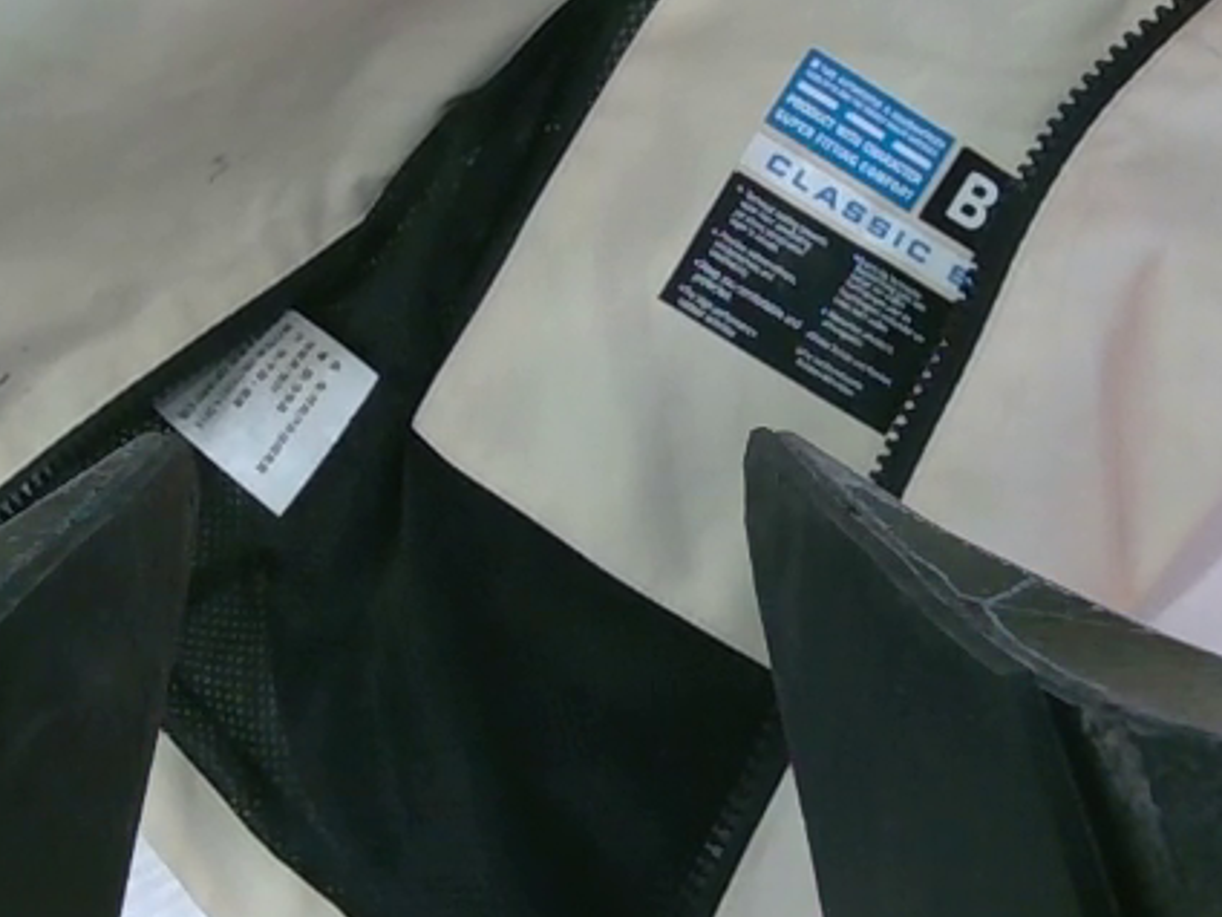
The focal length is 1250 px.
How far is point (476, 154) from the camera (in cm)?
28.9
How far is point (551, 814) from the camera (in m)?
0.259
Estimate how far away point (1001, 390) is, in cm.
24.5
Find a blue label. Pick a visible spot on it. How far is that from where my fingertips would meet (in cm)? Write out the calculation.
Where the fingertips would meet: pixel (465, 456), depth: about 15.0 cm
Blue label: pixel (837, 116), depth: about 27.4 cm
Ahead = object depth - fingertip depth = 27.4 - 15.0 = 12.4 cm
Right of the fingertips: about 8.0 cm
Down from the fingertips: about -6.1 cm
Total distance = sqrt(ahead^2 + right^2 + down^2) = sqrt(12.4^2 + 8.0^2 + (-6.1)^2) = 16.0 cm
